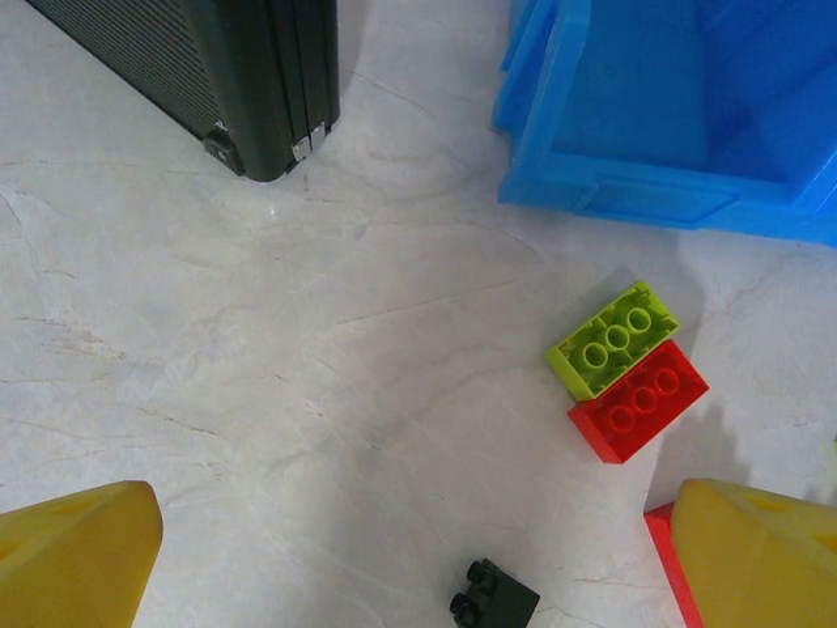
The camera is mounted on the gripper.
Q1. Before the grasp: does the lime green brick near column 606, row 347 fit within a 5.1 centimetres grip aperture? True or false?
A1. true

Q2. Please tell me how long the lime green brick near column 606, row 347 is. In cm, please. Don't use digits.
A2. seven centimetres

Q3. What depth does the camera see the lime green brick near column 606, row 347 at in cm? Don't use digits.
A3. twenty-six centimetres

